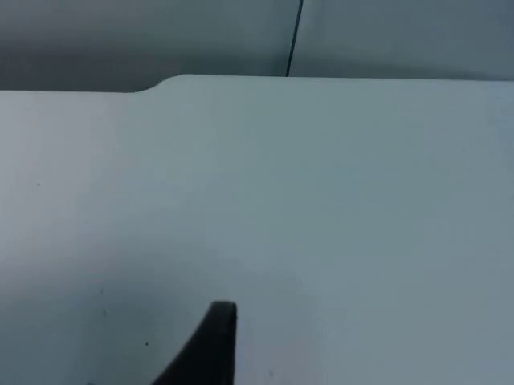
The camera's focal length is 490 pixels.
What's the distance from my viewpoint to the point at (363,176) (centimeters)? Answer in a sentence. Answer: The point at (363,176) has a depth from the camera of 51.3 cm.
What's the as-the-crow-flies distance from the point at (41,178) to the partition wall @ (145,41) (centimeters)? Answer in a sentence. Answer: From the point at (41,178) to the partition wall @ (145,41) it is 19.6 cm.
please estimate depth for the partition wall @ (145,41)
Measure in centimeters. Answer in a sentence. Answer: From the viewpoint of this photo, the partition wall @ (145,41) is 55.7 cm away.
